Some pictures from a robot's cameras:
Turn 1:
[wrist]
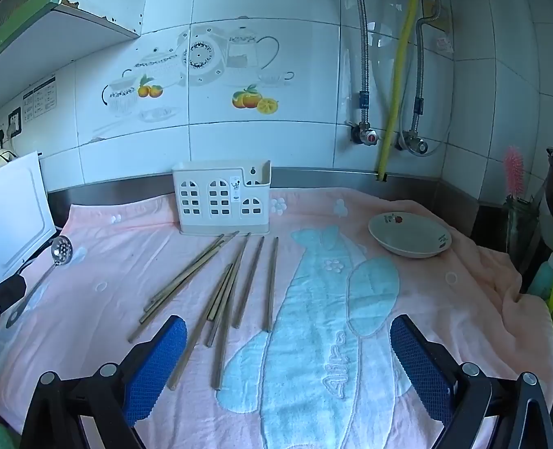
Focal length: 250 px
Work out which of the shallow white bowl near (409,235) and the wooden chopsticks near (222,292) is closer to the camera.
wooden chopsticks
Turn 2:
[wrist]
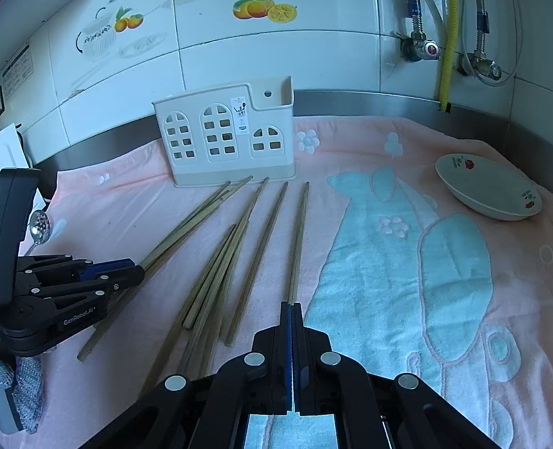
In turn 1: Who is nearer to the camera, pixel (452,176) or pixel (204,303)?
pixel (204,303)
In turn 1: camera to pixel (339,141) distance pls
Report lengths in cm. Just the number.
55.0
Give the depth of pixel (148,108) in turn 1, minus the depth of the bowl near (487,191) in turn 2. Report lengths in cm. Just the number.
19.7
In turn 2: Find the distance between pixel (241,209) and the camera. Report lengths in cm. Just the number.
30.2
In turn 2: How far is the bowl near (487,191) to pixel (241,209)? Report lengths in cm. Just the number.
36.7
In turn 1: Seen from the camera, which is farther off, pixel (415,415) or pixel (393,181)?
pixel (393,181)
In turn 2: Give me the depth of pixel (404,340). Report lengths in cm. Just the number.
14.7
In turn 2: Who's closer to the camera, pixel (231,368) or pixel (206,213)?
pixel (231,368)
